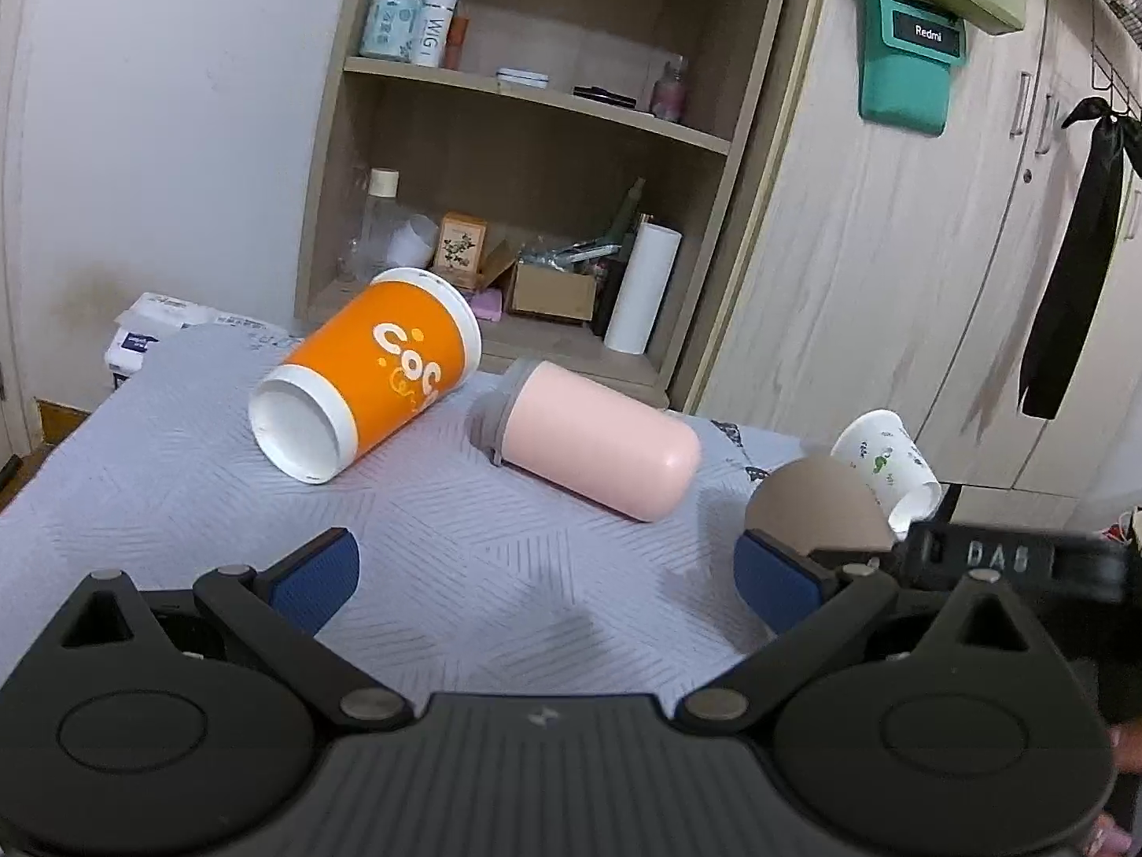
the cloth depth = 0.244 m
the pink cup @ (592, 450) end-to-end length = 0.124 m
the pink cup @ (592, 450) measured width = 0.062 m
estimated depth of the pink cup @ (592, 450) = 0.311 m
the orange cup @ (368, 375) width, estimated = 0.069 m
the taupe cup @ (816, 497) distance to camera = 0.276 m
